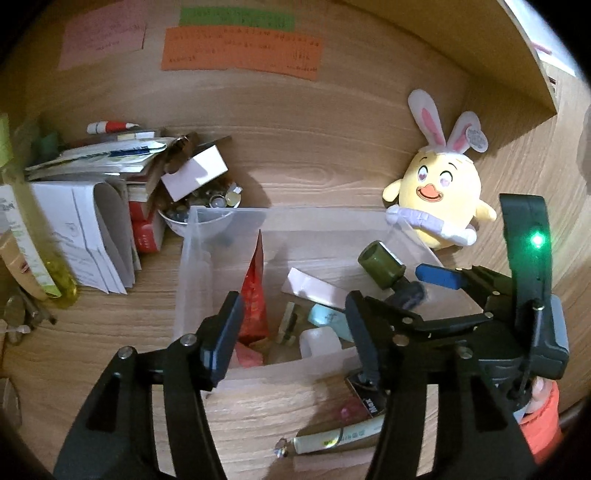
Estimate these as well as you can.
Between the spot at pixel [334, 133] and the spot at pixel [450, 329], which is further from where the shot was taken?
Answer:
spot at pixel [334, 133]
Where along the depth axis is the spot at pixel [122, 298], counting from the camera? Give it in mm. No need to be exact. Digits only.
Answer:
189
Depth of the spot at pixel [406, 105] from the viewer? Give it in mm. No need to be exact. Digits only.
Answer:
307
